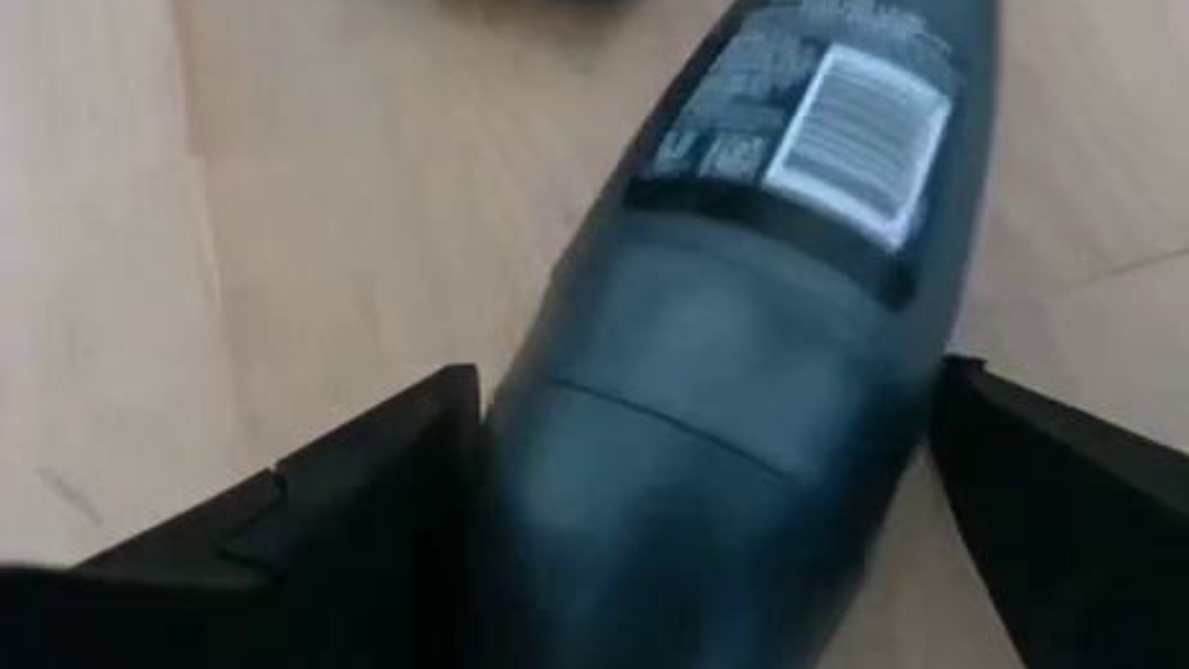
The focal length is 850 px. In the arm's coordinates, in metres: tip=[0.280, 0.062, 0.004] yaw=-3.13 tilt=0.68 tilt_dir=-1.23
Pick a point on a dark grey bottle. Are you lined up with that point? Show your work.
Dark grey bottle: pixel (773, 276)
Where the gripper would land if lowered vertically: (701, 400)
Gap right in the picture ≈ 0.011 m
Gap up in the picture ≈ 0.010 m
Picture right, in the arm's axes = (cos(yaw), sin(yaw)) = (cos(-3.13), sin(-3.13)) = (-1.000, -0.012)
Picture up, in the arm's axes = (-sin(yaw), cos(yaw)) = (0.012, -1.000)
Move = gap right · picture right + gap up · picture up = 0.011 · (-1.000, -0.012) + 0.010 · (0.012, -1.000) = (-0.011, -0.010) m
New position = tip + move = (0.280, 0.062) + (-0.011, -0.010) = (0.269, 0.052) m
Length of the move = √((-0.011)² + (-0.010)²) = 0.015 m
Lined up (within 0.02 m)? 0.015 < 0.02, so yes
